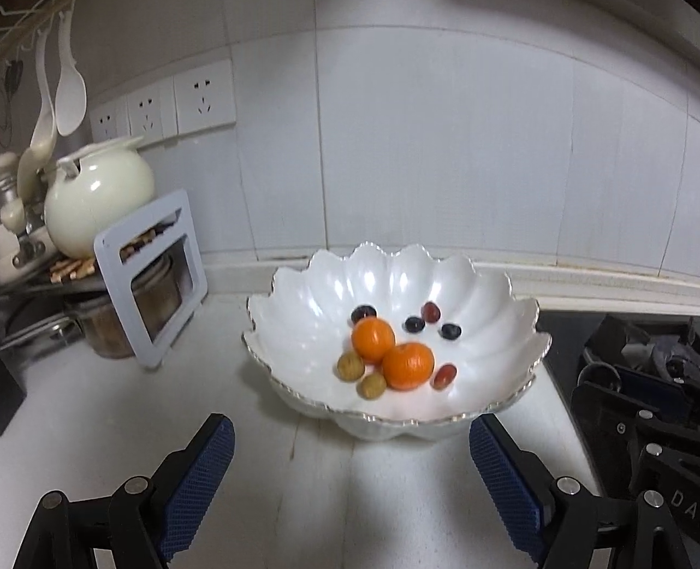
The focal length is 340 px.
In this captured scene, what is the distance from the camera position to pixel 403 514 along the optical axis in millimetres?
192

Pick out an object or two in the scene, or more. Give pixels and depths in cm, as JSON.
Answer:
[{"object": "grey rack", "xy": [154, 277], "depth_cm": 35.4}, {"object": "cream pot", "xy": [99, 195], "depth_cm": 28.7}, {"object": "white scalloped bowl", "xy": [498, 304], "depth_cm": 35.0}]

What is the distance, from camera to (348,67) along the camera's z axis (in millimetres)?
345

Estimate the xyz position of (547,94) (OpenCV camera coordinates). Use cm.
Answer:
(25.1, -25.7, 32.9)

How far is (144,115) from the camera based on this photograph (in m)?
0.368

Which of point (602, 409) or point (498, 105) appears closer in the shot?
point (602, 409)

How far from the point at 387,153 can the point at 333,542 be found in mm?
406

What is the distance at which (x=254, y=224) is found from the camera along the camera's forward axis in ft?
1.485

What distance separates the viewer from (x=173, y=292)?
0.398 meters

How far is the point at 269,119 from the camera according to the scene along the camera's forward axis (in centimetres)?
38.1

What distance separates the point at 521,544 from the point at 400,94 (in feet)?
1.386

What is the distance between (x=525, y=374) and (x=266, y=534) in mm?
231

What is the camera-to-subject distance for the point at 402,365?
277mm

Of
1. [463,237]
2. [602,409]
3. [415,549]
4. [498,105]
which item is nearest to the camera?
[602,409]

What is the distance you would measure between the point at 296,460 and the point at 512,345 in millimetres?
228

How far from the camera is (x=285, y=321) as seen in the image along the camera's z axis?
0.339 m

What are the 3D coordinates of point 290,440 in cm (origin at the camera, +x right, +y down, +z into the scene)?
(-5.1, 13.0, 25.5)

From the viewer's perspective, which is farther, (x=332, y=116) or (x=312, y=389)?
(x=332, y=116)
